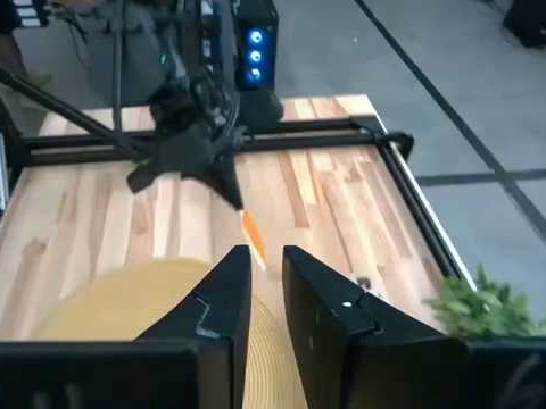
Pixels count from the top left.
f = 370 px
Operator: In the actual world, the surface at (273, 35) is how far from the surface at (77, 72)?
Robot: 52.1 inches
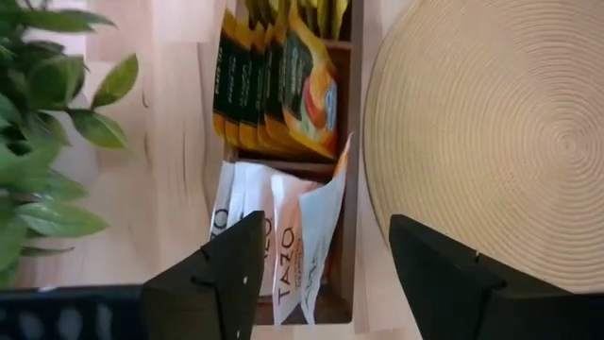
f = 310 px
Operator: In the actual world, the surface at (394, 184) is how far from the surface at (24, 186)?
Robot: 8.4 inches
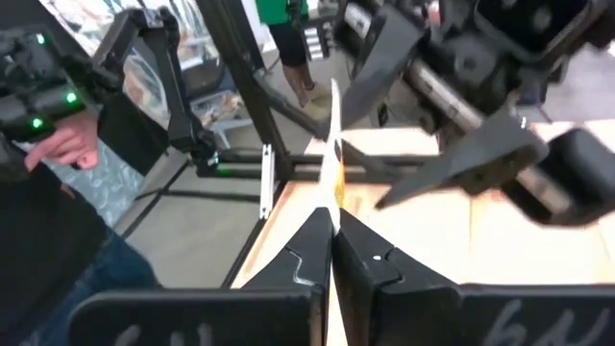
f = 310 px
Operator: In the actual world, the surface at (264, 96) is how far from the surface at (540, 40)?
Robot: 18.5 inches
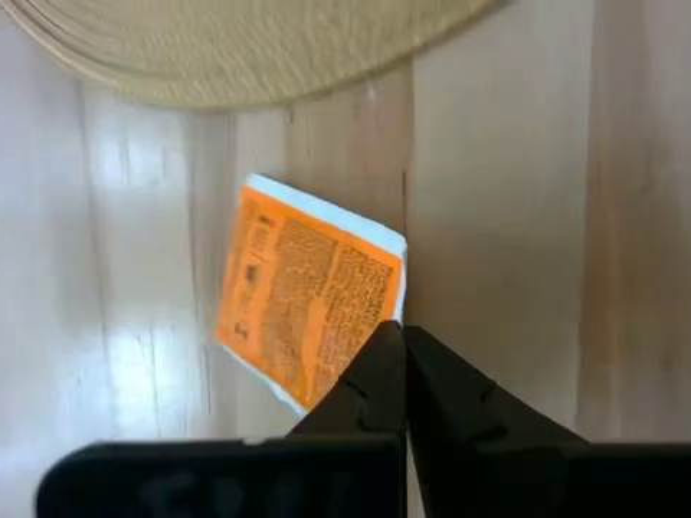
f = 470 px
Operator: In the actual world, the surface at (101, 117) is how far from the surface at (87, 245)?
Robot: 2.1 inches
